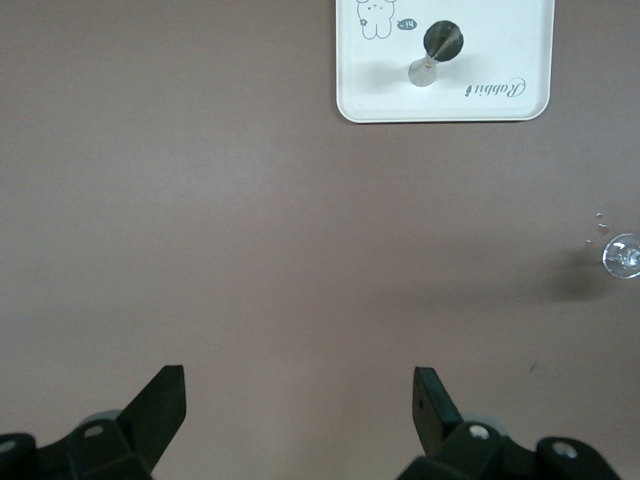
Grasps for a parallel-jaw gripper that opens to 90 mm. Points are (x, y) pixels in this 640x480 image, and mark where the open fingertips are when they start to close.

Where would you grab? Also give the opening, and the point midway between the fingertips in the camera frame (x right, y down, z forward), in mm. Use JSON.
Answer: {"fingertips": [[416, 32], [460, 63]], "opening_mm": 67, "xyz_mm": [144, -245, 480]}

